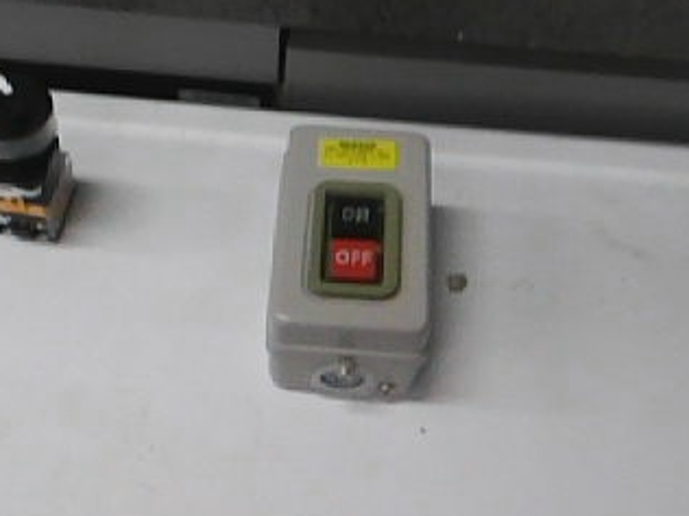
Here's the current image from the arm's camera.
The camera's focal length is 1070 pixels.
Question: I'm checking: the point at column 99, row 94 further than 0.3 meters from the camera? Return JSON.
Answer: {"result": true}

Question: Quick one: depth of the point at column 683, row 358, in m? Return JSON.
Answer: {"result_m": 0.442}

Question: Give the depth of the point at column 557, row 186 relative to the camera. [m] Return JSON.
Answer: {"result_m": 0.494}

Question: Distance of the point at column 539, row 399 from the lens, in m? Return JSON.
Answer: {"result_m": 0.424}

Question: Say the depth of the point at column 182, row 401. [m] Return JSON.
Answer: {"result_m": 0.409}

Question: What distance is the point at column 437, row 170 from the camera at, in m? Return JSON.
Answer: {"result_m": 0.494}

Question: How much distance separates the camera from the point at column 171, row 255, in m? Return JSON.
Answer: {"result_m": 0.452}

